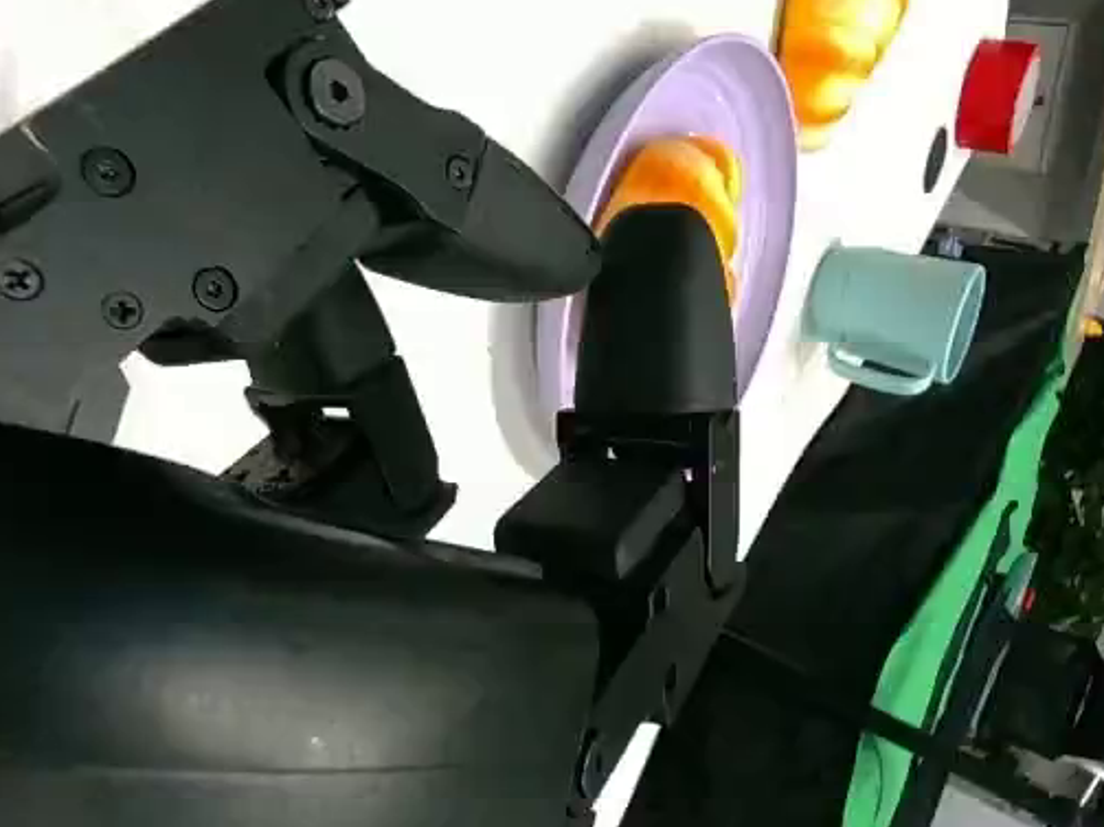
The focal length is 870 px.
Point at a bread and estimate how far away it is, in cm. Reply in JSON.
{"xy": [839, 9], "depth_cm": 39.6}
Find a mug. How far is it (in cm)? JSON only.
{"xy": [890, 316], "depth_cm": 53.7}
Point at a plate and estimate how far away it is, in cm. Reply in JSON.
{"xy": [753, 104], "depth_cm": 37.9}
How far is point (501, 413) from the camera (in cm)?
31.4
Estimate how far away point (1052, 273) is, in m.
1.132
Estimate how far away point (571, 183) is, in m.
0.288
